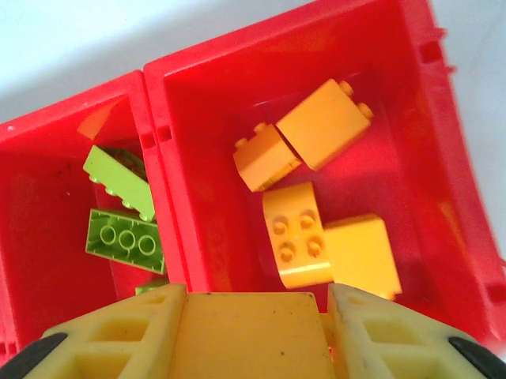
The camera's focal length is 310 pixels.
Does a push to the left in the image carry the orange-yellow lego at 320,126 toward or away from the green brick at 127,240?
Toward

With x growing to the right, is centre_x minus the green brick at 127,240's x greater than zero?
Yes

Treating the image as a 2D array with row 0 at the bottom, is the green brick at 127,240 in a lower-numbered row than the orange-yellow lego at 320,126?
Yes

